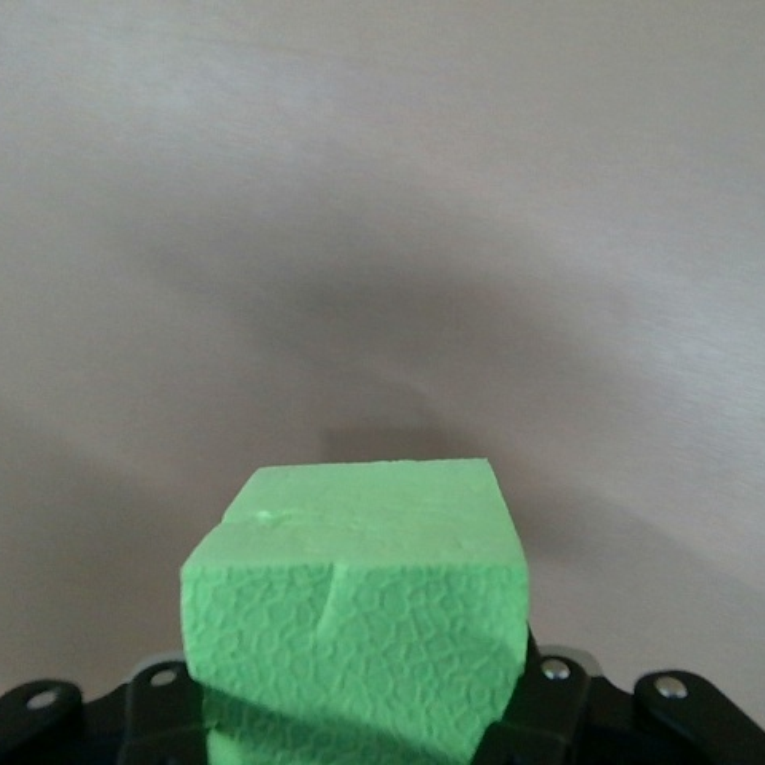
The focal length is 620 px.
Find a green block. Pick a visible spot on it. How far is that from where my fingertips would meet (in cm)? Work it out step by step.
Where the fingertips would meet: at (376, 609), depth ≈ 16.4 cm
Green block: at (357, 601), depth ≈ 10.2 cm
Ahead = object depth - fingertip depth = 10.2 - 16.4 = -6.2 cm
Right of the fingertips ≈ 0.1 cm
Down from the fingertips ≈ -2.4 cm
Straight-line distance = √(ahead² + right² + down²) = √((-6.2)² + 0.1² + (-2.4)²) = 6.6 cm
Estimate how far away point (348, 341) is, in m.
0.223
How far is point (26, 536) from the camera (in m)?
0.265
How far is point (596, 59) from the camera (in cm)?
19.5
